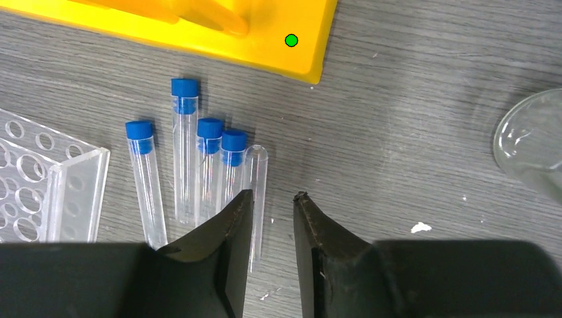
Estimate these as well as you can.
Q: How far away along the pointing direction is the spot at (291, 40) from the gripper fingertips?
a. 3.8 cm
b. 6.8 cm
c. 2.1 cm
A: a
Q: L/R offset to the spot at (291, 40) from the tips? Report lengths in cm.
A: 0.9 cm right.
